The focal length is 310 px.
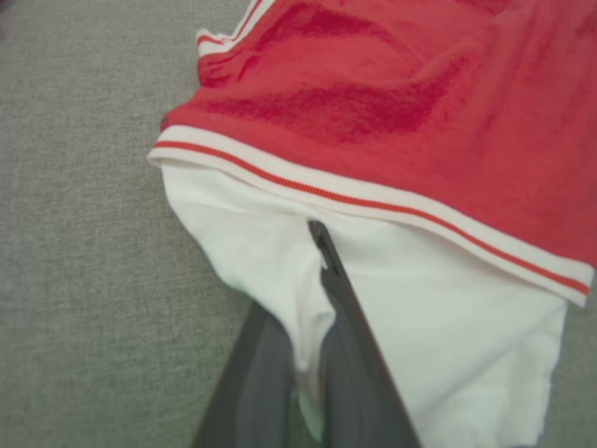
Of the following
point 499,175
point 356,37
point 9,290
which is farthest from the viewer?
point 356,37

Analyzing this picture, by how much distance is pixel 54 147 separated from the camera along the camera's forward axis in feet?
0.386

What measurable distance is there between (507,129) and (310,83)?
0.095m

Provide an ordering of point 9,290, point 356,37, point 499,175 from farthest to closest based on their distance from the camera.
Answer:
1. point 356,37
2. point 499,175
3. point 9,290

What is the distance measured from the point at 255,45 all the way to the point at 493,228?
0.427 feet

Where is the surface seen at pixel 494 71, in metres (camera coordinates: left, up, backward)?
(-0.097, 0.075, -0.146)

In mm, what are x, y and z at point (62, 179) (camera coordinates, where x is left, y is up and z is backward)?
(90, 17, -112)

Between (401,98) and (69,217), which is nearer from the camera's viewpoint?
(69,217)

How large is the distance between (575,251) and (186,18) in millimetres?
226

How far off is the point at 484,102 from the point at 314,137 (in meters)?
0.082

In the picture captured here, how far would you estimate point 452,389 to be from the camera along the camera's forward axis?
0.097 meters

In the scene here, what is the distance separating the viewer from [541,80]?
5.96 inches

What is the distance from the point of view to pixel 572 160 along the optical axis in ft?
0.443

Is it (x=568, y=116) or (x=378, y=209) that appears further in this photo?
(x=568, y=116)

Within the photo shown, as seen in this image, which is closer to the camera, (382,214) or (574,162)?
(382,214)

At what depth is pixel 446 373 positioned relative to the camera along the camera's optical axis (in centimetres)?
9.8

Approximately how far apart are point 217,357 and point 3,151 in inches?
4.71

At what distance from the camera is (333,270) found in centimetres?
8.2

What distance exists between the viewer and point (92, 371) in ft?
0.288

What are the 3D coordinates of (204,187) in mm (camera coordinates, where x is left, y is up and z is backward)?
(34, 13, -108)

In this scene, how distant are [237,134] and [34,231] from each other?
0.262 feet

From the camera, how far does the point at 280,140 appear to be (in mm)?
121

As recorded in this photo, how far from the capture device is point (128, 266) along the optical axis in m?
0.101
